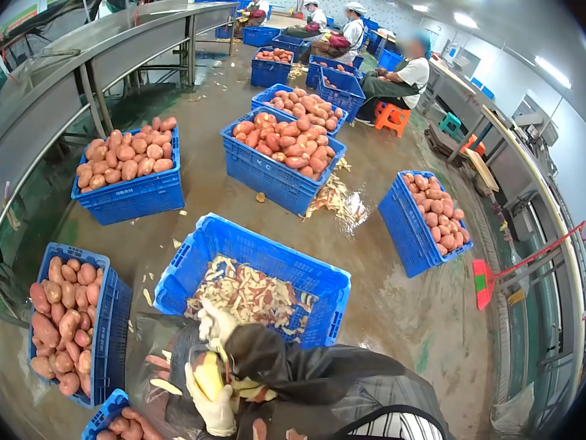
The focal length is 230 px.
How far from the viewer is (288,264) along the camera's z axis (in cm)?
83.6

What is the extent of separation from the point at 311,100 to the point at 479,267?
1760mm

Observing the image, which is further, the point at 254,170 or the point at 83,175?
the point at 254,170

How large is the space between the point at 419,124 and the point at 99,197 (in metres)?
3.255

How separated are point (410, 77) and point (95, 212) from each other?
2.434 metres

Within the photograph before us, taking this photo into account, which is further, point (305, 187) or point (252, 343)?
point (305, 187)

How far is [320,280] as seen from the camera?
85.4 cm

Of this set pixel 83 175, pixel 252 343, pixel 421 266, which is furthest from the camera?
pixel 421 266

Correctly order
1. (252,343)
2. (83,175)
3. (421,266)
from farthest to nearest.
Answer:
(421,266) → (83,175) → (252,343)

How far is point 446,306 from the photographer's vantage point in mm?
1097

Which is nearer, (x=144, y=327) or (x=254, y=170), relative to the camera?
(x=144, y=327)

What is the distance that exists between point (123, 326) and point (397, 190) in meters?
1.539

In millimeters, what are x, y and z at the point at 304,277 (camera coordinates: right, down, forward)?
(46, 232, 885)

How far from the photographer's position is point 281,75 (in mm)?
1788

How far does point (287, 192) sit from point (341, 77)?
1740 millimetres

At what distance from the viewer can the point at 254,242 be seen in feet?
2.614

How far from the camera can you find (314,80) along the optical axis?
202.2 centimetres

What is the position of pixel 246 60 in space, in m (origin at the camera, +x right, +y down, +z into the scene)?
(-0.714, -2.536, 2.850)

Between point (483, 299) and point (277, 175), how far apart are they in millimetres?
1661

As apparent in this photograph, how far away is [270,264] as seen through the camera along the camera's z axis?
2.966 feet

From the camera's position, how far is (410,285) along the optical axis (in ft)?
3.730

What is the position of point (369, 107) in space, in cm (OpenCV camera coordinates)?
(74.0, -105.4, 185.0)

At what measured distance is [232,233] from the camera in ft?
2.664
